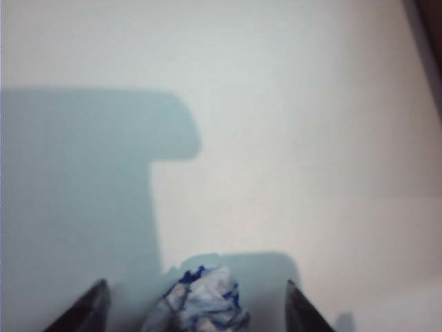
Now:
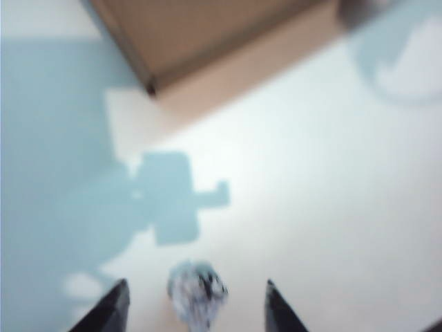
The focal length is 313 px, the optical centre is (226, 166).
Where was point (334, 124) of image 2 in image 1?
out of view
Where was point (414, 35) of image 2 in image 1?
out of view
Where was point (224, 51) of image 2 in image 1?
out of view
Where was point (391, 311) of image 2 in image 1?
out of view
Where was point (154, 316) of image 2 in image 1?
out of view
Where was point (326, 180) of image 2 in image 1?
out of view
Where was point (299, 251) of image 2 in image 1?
out of view
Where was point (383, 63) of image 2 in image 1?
out of view
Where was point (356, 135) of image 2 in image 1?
out of view
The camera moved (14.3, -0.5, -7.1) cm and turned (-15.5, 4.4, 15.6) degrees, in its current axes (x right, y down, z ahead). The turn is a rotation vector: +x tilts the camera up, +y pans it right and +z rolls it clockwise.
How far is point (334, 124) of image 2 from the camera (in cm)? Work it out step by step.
In image 1: out of view, so can't triangulate
Depth ≈ 24.3 cm
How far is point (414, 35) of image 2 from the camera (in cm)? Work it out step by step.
In image 1: out of view, so can't triangulate
Depth ≈ 24.7 cm
